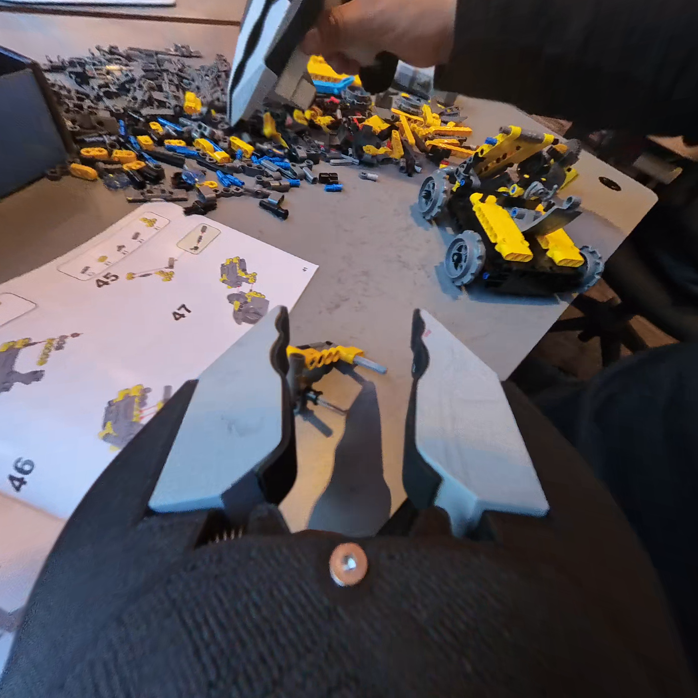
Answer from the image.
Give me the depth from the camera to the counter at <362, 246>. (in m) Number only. 0.252
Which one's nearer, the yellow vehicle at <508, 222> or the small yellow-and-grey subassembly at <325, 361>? small yellow-and-grey subassembly
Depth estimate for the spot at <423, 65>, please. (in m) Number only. 0.269
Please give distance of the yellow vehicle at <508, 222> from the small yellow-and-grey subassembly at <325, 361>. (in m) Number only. 0.188
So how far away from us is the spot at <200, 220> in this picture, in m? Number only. 0.225
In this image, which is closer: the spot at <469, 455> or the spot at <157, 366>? spot at <469, 455>
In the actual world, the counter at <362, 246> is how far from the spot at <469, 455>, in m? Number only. 0.209
